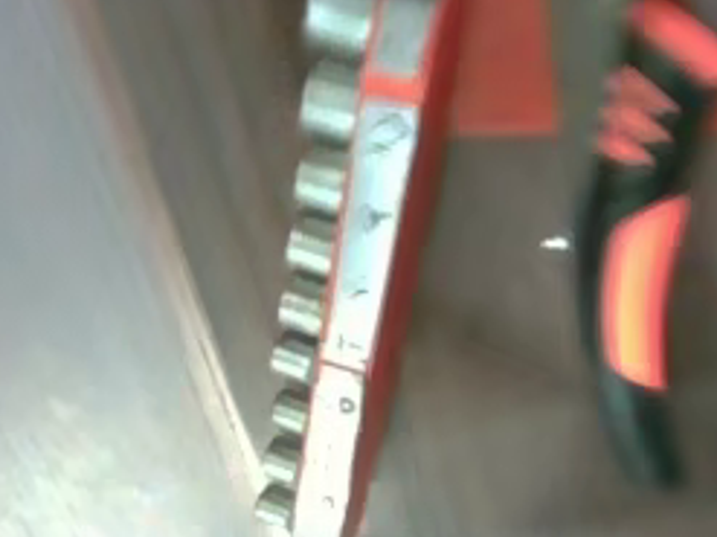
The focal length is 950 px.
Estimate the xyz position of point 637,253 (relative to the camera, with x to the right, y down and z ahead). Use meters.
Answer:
(0.047, -0.002, 0.153)

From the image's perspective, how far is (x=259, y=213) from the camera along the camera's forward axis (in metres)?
0.19

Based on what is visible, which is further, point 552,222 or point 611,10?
point 552,222

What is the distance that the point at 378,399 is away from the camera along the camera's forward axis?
0.19 metres

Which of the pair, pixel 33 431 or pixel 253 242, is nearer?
pixel 253 242

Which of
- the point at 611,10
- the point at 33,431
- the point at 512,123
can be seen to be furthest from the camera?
the point at 33,431

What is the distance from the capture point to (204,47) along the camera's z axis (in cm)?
17.9

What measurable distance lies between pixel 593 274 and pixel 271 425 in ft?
0.28

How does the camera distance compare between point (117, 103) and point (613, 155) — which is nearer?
point (613, 155)

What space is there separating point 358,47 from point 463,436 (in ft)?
0.30

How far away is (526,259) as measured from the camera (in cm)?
18.9

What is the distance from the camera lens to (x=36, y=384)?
212mm

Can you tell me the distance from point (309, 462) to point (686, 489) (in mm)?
86

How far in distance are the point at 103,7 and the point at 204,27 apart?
0.02 m

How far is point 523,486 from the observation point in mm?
210

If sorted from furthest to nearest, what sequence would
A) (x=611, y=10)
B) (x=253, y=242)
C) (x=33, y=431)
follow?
1. (x=33, y=431)
2. (x=253, y=242)
3. (x=611, y=10)

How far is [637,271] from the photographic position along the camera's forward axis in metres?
0.15

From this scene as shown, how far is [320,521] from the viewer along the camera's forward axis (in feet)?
0.64

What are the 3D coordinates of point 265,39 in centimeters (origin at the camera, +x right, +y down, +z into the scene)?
(-1.6, -4.2, 17.7)

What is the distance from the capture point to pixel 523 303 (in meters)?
0.19

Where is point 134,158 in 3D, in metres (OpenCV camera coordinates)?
(-0.043, -0.021, 0.189)

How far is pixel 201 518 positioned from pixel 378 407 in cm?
6.0

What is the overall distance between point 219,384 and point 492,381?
0.06m
